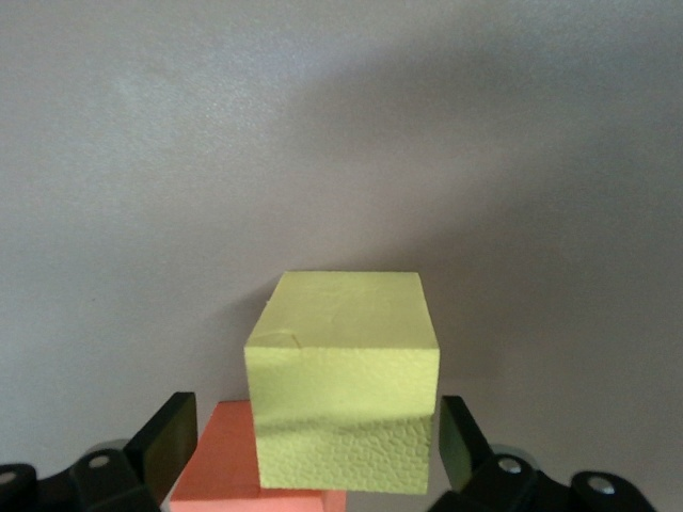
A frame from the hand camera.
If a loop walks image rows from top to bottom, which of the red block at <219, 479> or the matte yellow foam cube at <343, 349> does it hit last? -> the red block
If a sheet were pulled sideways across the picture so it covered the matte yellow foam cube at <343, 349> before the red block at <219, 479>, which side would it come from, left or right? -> right
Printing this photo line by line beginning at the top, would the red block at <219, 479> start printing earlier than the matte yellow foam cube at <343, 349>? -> no
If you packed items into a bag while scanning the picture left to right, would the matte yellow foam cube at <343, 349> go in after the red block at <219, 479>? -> yes
